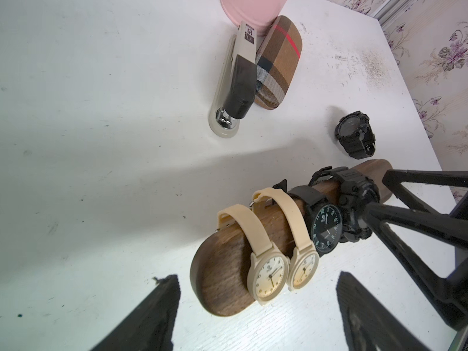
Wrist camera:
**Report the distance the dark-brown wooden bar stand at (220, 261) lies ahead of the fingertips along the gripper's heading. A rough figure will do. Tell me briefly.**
The dark-brown wooden bar stand: 2 centimeters.

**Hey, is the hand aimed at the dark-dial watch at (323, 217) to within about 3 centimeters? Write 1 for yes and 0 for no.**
0

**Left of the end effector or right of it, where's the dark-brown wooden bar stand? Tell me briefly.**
I'd say left.

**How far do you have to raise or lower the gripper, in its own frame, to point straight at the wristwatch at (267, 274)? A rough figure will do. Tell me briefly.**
It's 3 centimeters down in the gripper's frame.

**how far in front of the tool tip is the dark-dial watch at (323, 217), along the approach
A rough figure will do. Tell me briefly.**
The dark-dial watch at (323, 217): 7 centimeters.

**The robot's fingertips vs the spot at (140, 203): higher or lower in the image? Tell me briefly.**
In the image, the robot's fingertips appear lower than the spot at (140, 203).

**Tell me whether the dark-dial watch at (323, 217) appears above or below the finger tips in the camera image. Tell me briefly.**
In the camera image, the dark-dial watch at (323, 217) is above the finger tips.

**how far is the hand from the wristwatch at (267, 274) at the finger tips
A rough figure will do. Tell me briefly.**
It's 4 centimeters.

